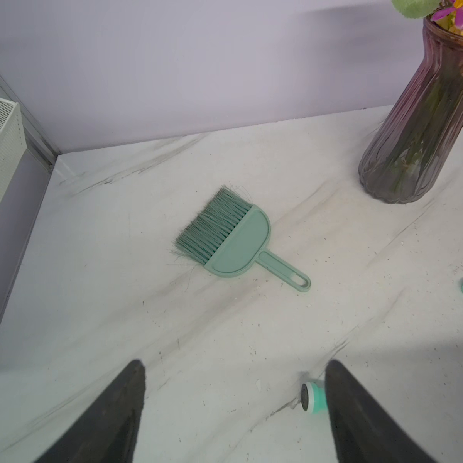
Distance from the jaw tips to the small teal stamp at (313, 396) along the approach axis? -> 10.1 cm
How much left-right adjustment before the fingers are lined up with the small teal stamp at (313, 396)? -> 7.7 cm to the right
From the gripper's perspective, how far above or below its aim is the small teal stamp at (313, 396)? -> 17.4 cm down
